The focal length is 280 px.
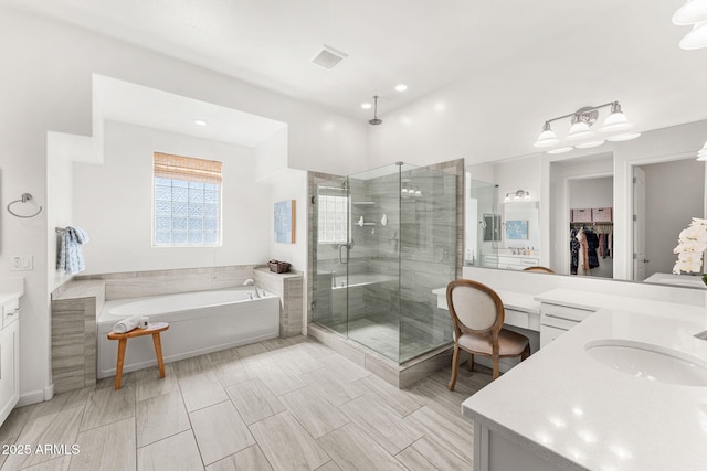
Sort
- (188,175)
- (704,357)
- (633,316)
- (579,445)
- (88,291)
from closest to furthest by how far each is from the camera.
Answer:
(579,445), (704,357), (633,316), (88,291), (188,175)

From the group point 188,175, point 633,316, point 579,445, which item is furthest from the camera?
point 188,175

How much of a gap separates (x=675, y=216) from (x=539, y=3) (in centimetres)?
170

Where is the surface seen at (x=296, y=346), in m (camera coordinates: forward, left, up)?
(3.31, 0.66, -1.30)

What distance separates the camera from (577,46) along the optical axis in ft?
7.27

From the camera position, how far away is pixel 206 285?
3992mm

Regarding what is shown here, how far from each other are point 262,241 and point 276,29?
9.63ft

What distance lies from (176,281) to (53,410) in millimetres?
1824

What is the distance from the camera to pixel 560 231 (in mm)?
2312

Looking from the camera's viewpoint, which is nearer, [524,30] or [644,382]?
[644,382]

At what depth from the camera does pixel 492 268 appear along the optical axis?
2.75 meters

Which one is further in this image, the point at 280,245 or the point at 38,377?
the point at 280,245

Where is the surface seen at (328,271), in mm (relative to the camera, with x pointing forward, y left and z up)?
(3645, 318, -467)

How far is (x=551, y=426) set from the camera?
2.19ft

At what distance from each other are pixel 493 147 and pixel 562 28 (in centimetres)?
98

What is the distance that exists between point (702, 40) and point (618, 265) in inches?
55.9

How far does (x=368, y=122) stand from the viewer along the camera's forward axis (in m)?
4.12

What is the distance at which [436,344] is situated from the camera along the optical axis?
287 cm

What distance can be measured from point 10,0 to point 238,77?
1.57 meters

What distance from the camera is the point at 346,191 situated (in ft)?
11.3

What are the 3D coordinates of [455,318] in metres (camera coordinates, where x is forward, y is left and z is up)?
(2.37, -0.85, -0.69)

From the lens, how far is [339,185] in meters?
3.53

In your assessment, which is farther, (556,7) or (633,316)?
(556,7)
